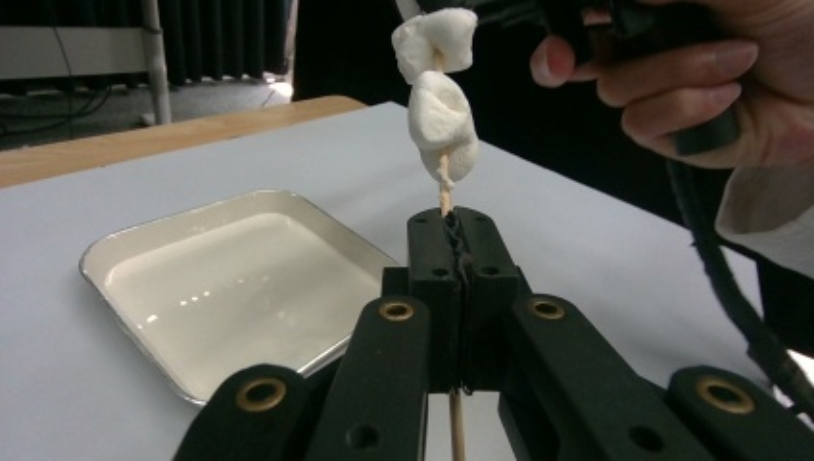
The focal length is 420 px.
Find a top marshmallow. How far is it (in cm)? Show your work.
Location: (432, 37)
Opposite edges: (397, 54), (473, 34)
Span in pixels = √((473 - 397)² + (54 - 34)²) = 79 px
Physical span ≈ 2.1 cm
Depth = focal length × physical span / span in pixels = 420 × 2.1 / 79 = 11.2 cm
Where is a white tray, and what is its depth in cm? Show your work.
Location: (239, 283)
Opposite edges: (124, 328), (380, 253)
Span in pixels = √((380 - 124)² + (328 - 253)²) = 267 px
Physical span ≈ 15.4 cm
Depth = focal length × physical span / span in pixels = 420 × 15.4 / 267 = 24.2 cm
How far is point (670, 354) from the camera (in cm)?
30.3
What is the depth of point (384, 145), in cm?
49.6
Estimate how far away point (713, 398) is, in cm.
5.6
